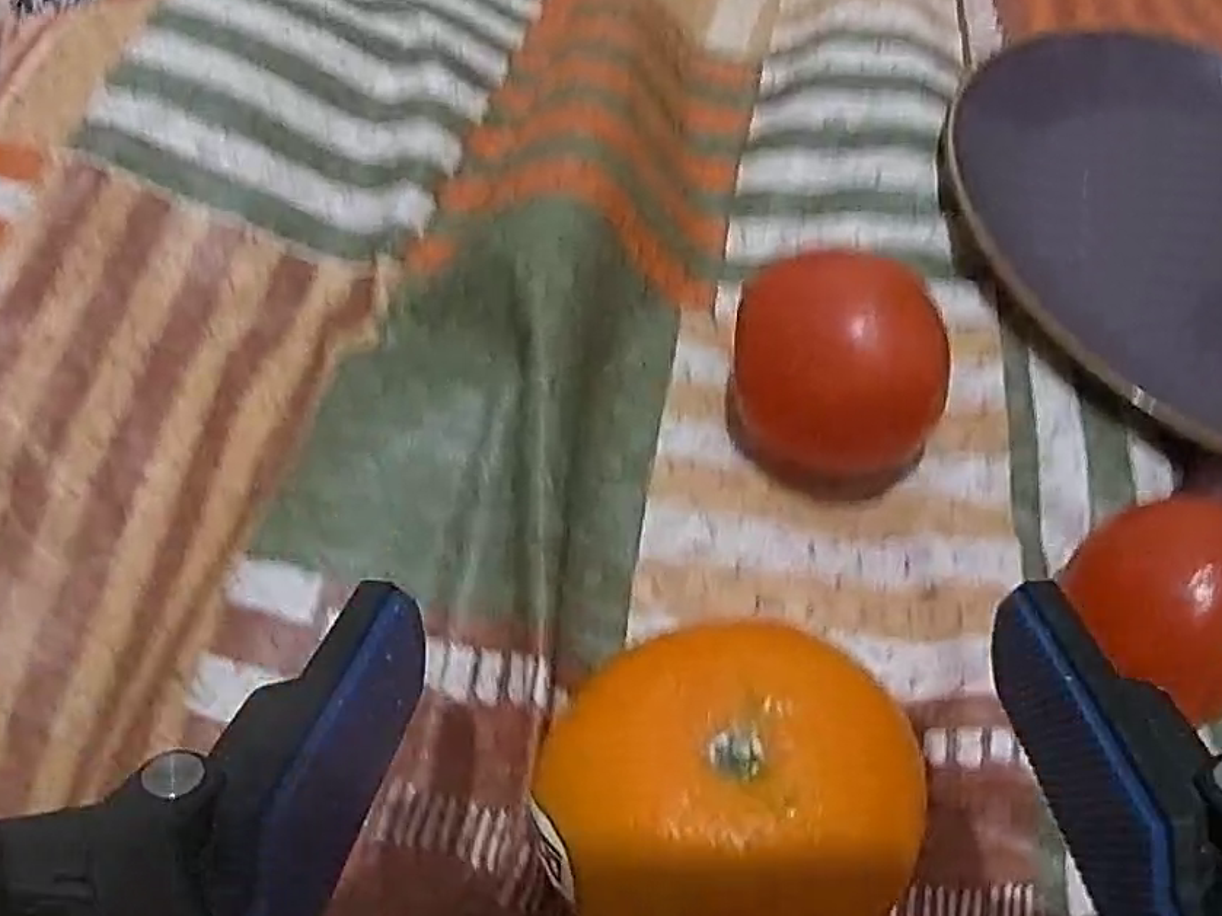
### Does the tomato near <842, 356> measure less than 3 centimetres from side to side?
no

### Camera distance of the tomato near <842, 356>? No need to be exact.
18 centimetres

